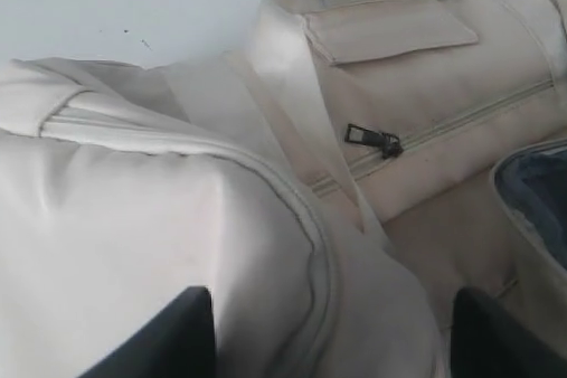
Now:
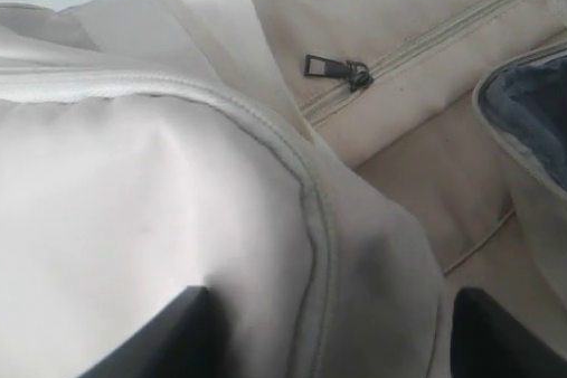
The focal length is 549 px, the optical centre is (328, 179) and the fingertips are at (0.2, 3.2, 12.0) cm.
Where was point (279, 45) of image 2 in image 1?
[332, 114]
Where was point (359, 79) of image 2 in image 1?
[391, 149]
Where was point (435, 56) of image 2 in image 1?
[458, 136]
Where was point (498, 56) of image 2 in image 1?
[512, 141]
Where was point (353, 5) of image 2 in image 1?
[391, 86]
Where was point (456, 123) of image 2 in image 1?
[474, 196]
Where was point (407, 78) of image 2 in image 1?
[432, 152]
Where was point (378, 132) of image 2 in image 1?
[404, 195]
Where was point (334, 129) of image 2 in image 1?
[368, 188]
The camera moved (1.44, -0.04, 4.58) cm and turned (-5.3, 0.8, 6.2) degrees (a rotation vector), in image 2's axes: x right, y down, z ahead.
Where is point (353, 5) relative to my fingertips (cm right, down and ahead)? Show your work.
In image 1: (391, 86)
Lens distortion: small
Without the rotation = (391, 86) rotated by (5.3, -0.8, -6.2) degrees = (371, 27)
Shift in y = 27 - 5 = 22 px
Pixels from centre = 27 - 179 = -152 px
Depth = (focal length * move down - pixels from centre * move ahead) / shift = (549 * (-0.04) - (-152) * 4.58) / 22 = (-21.96 - (-696.16)) / 22 = 674.2 / 22 = 30.6 cm
Right of the camera = (x - centre x) * depth / focal length = (353 - 328) * 30.6 / 549 = 1.4 cm
Down from the camera = (y - centre y) * depth / focal length = (5 - 179) * 30.6 / 549 = -9.7 cm
From the fingertips = (right, down, depth) - fingertips = (1.4, -9.7, 30.6) - (0.2, 3.2, 12.0) = (1.2, -12.9, 18.6) cm
Would closing now pinch that exact spot? no
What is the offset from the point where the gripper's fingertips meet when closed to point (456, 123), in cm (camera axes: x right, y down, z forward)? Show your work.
In image 1: (474, 196)
Lens distortion: small
Without the rotation = (474, 196) rotated by (5.3, -0.8, -6.2) degrees = (464, 130)
Shift in x = 464 - 456 = 8 px, too small to triangulate
Depth ≈ 28.6 cm
Right of the camera = (x - centre x) * depth / focal length = (456 - 328) * 28.6 / 549 = 6.7 cm
Down from the camera = (y - centre y) * depth / focal length = (123 - 179) * 28.6 / 549 = -2.9 cm
From the fingertips = (right, down, depth) - fingertips = (6.7, -2.9, 28.6) - (0.2, 3.2, 12.0) = (6.5, -6.1, 16.6) cm
Would closing now pinch that exact spot? no
